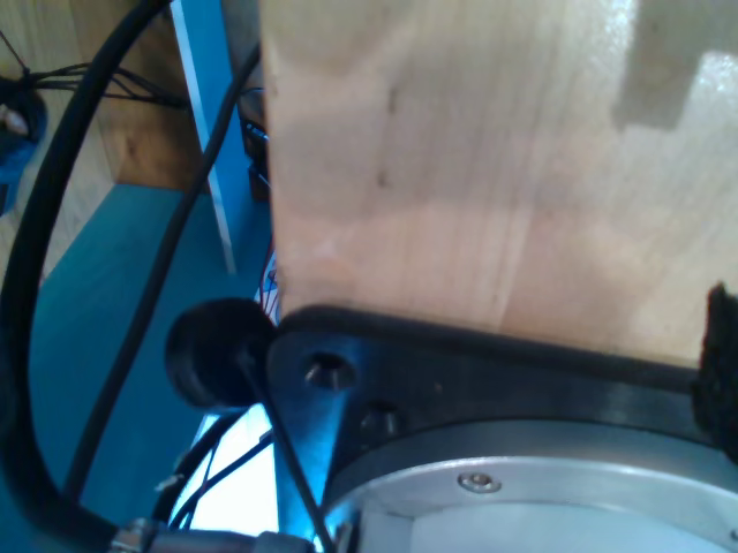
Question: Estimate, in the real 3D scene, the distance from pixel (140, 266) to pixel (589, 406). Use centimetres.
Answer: approx 114.8 centimetres

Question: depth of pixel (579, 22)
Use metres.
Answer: Close to 0.089 metres.

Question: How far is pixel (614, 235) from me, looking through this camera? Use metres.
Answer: That's 0.111 metres.

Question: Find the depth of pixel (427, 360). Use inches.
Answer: I'd estimate 5.1 inches.

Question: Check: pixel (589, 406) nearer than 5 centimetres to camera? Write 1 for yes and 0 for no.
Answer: 0

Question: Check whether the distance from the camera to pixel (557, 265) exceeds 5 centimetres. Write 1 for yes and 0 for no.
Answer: 1

